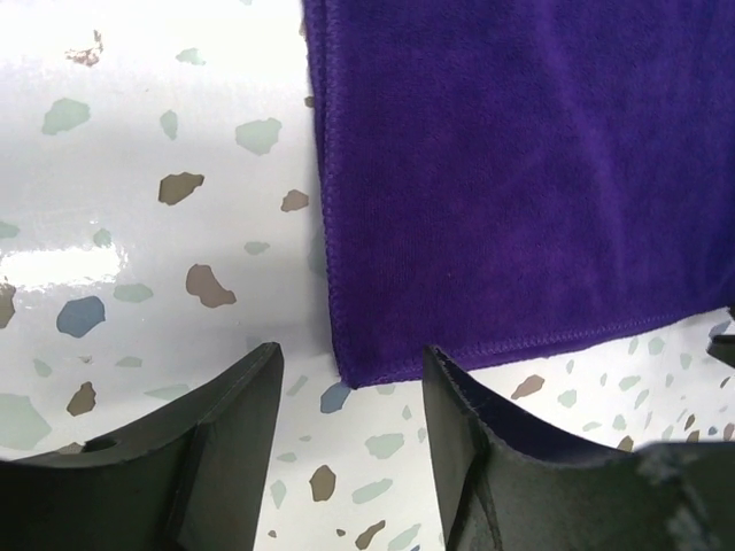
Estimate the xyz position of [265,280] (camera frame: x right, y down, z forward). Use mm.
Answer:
(-40, 1, 166)

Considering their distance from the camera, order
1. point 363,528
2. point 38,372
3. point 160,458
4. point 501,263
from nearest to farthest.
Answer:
point 160,458
point 38,372
point 501,263
point 363,528

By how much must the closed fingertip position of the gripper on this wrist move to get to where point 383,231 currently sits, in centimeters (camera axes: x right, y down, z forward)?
(1.1, -4.3, 2.2)

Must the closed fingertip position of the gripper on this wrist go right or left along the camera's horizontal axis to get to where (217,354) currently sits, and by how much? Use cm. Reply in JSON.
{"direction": "left", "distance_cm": 5.1}

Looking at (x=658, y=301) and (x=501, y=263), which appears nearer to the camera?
(x=501, y=263)

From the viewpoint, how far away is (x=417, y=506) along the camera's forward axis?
233 millimetres

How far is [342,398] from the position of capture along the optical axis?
19.5 centimetres

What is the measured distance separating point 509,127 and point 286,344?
12.4 cm

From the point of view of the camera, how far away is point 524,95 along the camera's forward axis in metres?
0.176

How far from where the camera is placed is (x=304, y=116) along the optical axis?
153mm

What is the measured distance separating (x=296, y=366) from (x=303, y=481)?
59 mm

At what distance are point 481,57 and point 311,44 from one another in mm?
64

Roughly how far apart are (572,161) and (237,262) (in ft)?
0.477

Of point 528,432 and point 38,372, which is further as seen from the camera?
point 38,372

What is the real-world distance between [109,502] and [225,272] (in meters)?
0.115

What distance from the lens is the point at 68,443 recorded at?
0.517 ft

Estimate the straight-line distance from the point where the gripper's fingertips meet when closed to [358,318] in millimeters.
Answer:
29

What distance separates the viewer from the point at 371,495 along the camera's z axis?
0.219m

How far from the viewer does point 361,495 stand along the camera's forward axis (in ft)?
0.710

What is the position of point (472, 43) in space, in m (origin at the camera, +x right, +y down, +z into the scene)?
(0.036, -0.086, 0.163)

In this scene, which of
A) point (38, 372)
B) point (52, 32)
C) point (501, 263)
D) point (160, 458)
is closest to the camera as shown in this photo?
point (160, 458)

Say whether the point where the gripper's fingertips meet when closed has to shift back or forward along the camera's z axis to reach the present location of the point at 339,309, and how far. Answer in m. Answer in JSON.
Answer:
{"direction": "forward", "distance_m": 0.024}

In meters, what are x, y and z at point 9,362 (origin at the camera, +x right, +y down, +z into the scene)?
(-0.118, 0.027, 0.143)

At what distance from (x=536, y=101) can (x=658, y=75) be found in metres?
0.068

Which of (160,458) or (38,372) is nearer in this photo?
(160,458)

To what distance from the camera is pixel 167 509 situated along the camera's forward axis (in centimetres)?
6.4

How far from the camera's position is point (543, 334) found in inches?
8.19
